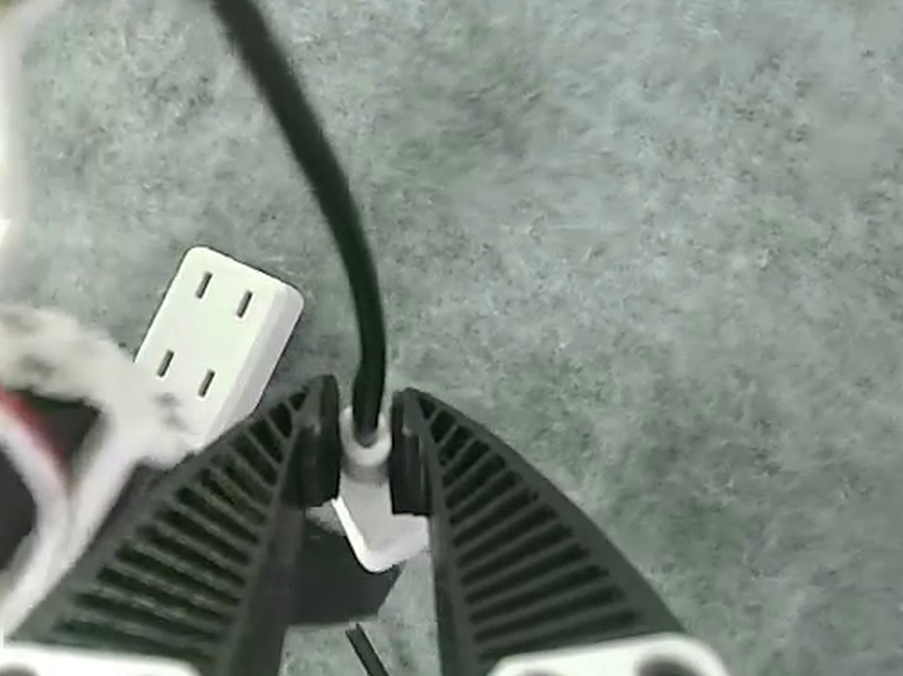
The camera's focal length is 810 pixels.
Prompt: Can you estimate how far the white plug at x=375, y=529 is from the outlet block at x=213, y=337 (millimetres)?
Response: Estimated: 96 mm.

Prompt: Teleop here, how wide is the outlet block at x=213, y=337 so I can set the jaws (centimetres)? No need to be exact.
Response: I'd estimate 3 cm.

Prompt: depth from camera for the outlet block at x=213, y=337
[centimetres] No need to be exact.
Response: About 22 cm.

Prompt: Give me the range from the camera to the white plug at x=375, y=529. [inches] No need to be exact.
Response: That's 5 in.

